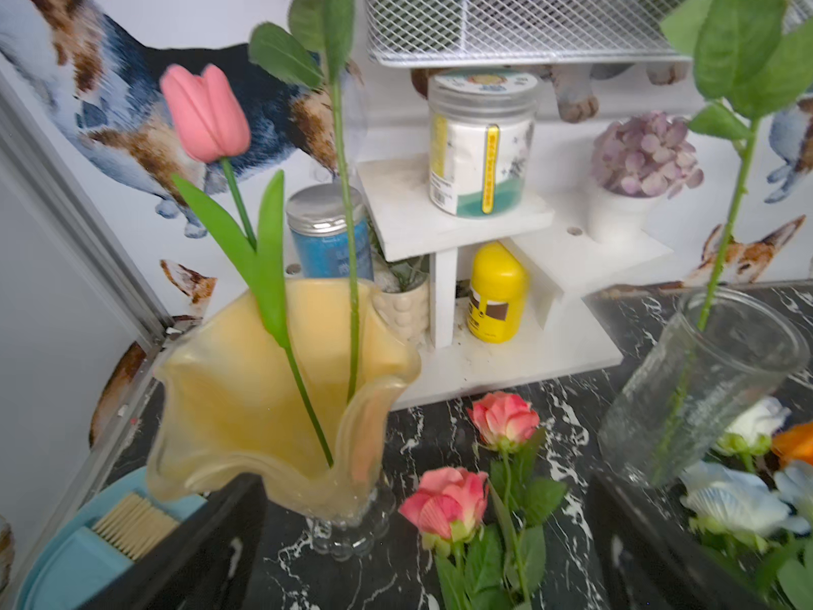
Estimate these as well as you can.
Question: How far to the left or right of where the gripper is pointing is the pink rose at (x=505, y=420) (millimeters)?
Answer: 79 mm to the right

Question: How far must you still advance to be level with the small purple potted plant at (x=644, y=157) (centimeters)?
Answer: 26.6 cm

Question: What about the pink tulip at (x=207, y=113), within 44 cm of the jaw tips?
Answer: yes

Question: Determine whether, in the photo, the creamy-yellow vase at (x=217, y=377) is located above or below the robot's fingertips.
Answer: above

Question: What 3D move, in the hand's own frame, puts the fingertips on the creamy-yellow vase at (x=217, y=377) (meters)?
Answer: 0.133 m to the left, then 0.051 m down, then 0.108 m forward

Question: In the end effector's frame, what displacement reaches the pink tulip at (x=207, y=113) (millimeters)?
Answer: 118 mm to the left, then 88 mm up, then 141 mm forward

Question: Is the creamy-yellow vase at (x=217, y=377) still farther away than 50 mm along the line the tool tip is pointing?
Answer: yes

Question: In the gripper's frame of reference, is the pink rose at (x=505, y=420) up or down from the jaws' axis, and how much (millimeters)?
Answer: 178 mm down

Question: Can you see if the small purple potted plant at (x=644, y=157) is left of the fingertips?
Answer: no

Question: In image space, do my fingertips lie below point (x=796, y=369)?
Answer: yes

